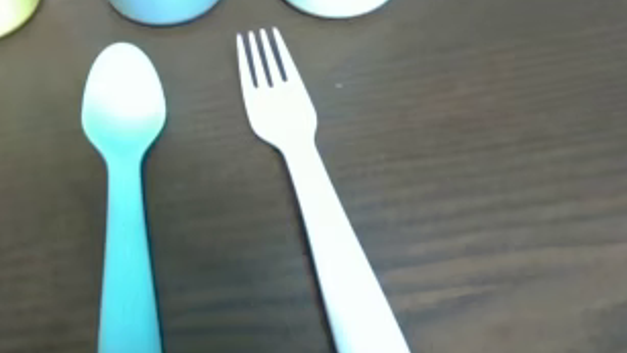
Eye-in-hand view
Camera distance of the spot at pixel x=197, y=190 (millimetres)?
247 millimetres

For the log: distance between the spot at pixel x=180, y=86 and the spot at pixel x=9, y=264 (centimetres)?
10.1 centimetres

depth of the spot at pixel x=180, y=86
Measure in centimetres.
27.4 centimetres

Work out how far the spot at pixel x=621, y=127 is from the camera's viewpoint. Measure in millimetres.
278 millimetres

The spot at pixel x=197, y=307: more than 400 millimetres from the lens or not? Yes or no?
No

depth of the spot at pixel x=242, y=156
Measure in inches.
10.1 inches

